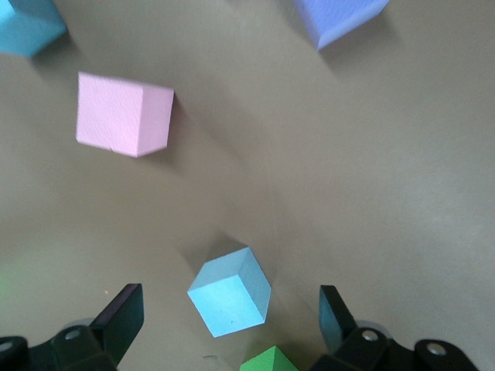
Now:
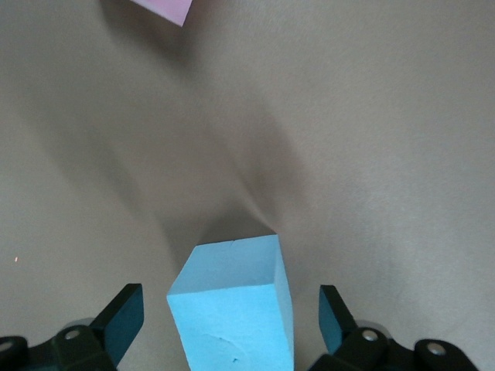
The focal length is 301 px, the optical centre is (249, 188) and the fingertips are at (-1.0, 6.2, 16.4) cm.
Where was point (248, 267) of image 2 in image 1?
[228, 269]
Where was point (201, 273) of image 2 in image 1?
[205, 277]
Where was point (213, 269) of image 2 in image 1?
[211, 273]
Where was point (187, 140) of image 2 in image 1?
[184, 204]
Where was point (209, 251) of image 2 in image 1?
[211, 264]
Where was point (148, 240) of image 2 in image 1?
[176, 265]
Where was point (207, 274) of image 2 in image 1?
[208, 277]
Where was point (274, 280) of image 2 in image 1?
[239, 273]
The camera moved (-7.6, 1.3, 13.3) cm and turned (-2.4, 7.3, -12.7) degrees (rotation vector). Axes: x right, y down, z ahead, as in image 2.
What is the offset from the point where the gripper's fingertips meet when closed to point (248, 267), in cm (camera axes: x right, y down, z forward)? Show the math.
Same point in image 1: (228, 269)
Lens distortion: small
With the camera's turn undone = (228, 269) rotated by (2.4, -7.3, 12.7) degrees = (173, 246)
Shift in x = 173 − 248 = -75 px
Pixels from centre = 173 − 249 = -76 px
Depth = (focal length × move right − pixels from centre × move ahead) ÷ shift = (301 × (-7.6) − (-76) × 13.3) ÷ (-75) = (-2287.6 − (-1010.8)) ÷ (-75) = -1276.8 ÷ (-75) = 17.0 cm
Right of the camera = (x − centre x) × depth ÷ focal length = (248 − 249) × 17.0 ÷ 301 = -0.1 cm
Down from the camera = (y − centre y) × depth ÷ focal length = (267 − 188) × 17.0 ÷ 301 = 4.5 cm
From the fingertips = (right, down, depth) − fingertips = (-0.1, 4.5, 17.0) − (-1.0, 6.2, 16.4) = (0.9, -1.7, 0.6) cm
Between the fingers? maybe
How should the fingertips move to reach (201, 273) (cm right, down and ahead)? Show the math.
Same point in image 1: (205, 277)
Lens distortion: small
With the camera's turn undone = (205, 277) rotated by (2.4, -7.3, 12.7) degrees = (148, 250)
Shift in x = 148 − 201 = -53 px
Pixels from centre = 148 − 249 = -101 px
Depth = (focal length × move right − pixels from centre × move ahead) ÷ shift = (301 × (-7.6) − (-101) × 13.3) ÷ (-53) = (-2287.6 − (-1343.3)) ÷ (-53) = -944.3 ÷ (-53) = 17.8 cm
Right of the camera = (x − centre x) × depth ÷ focal length = (201 − 249) × 17.8 ÷ 301 = -2.8 cm
Down from the camera = (y − centre y) × depth ÷ focal length = (273 − 188) × 17.8 ÷ 301 = 5.0 cm
From the fingertips = (right, down, depth) − fingertips = (-2.8, 5.0, 17.8) − (-1.0, 6.2, 16.4) = (-1.8, -1.2, 1.4) cm
Between the fingers? no
